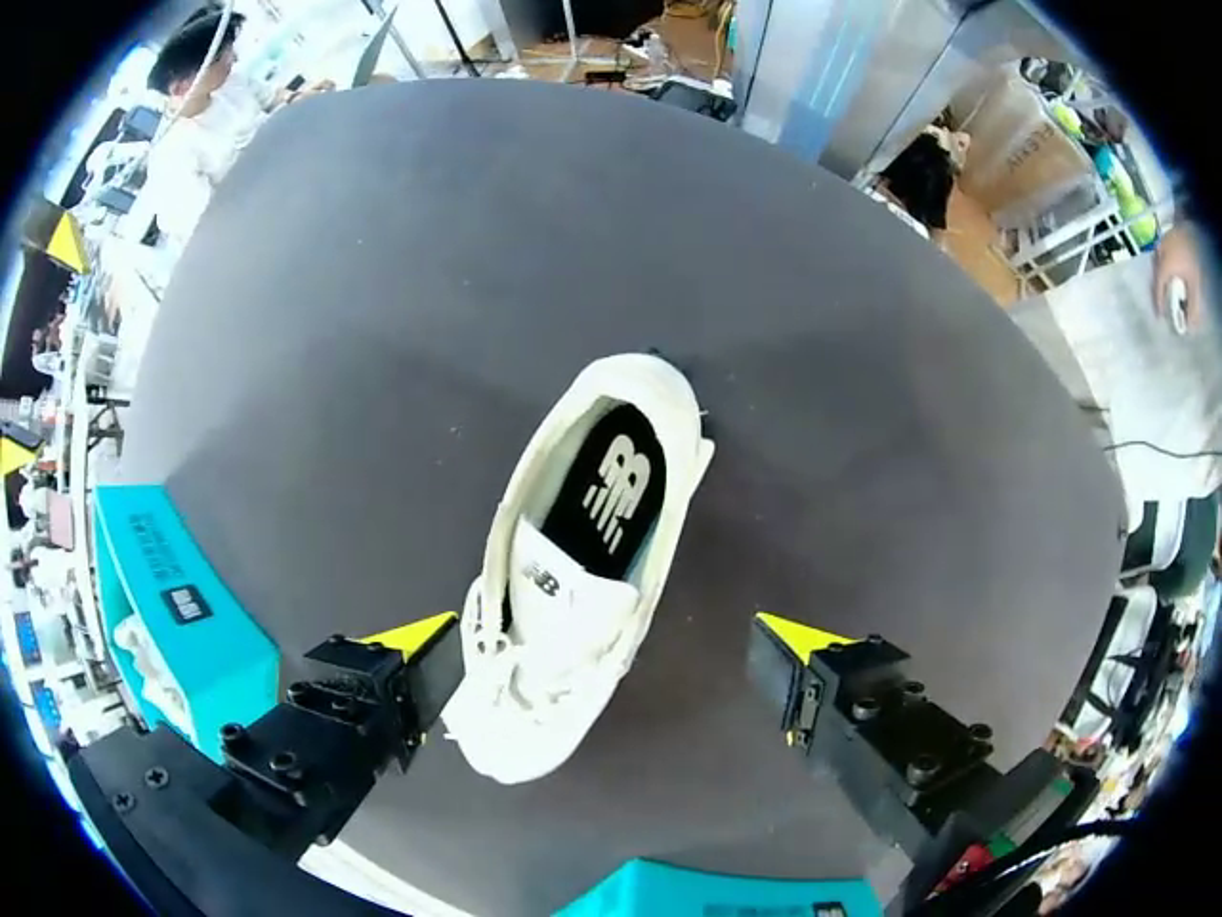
> How wide do my fingers need to spread to hold the white shoe? I need it in centimetres. Number only.
8.0
> Which is further into the scene, the white shoe or the black insole?
black insole
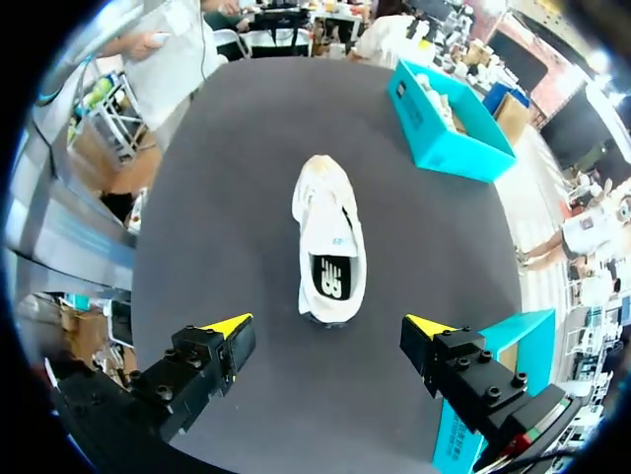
> Which is further into the scene, the dark table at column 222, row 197 or the white shoe?
dark table
